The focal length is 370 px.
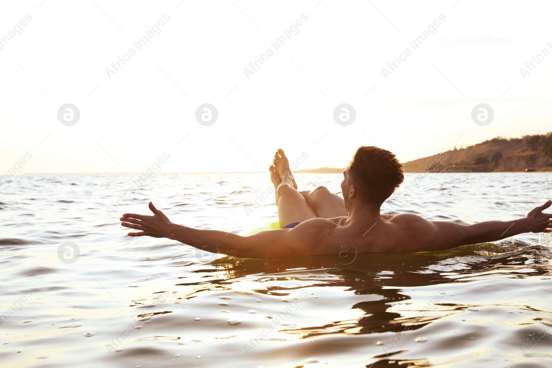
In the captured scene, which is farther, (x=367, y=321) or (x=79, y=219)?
(x=79, y=219)

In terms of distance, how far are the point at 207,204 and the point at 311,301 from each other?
8.79m

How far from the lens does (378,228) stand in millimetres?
3982

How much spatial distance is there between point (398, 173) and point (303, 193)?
2.39m

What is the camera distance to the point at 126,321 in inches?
97.8

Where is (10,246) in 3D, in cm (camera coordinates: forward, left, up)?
(527, 375, -89)

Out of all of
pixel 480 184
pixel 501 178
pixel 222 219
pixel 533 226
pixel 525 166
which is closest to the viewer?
pixel 533 226

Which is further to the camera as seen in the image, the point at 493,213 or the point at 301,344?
the point at 493,213

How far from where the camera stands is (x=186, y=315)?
2.57 meters

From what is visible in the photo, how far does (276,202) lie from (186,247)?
1.58 meters

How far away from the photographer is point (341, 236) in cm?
395

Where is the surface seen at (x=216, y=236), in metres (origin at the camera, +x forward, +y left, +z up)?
(3.44, 0.55, -0.49)

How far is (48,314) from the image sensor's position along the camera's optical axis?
270 centimetres

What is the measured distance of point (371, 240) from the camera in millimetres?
4008

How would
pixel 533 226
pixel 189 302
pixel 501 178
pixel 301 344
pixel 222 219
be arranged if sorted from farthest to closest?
pixel 501 178
pixel 222 219
pixel 533 226
pixel 189 302
pixel 301 344

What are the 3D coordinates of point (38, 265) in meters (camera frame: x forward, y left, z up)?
(4.19, 2.67, -0.91)

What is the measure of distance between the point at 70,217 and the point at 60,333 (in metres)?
7.13

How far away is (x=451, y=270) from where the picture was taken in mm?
3641

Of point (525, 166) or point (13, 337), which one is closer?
point (13, 337)

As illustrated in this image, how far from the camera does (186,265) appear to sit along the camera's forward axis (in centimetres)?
436

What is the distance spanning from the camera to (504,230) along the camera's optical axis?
398 centimetres

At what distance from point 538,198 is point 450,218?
6084mm

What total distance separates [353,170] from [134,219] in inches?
82.6
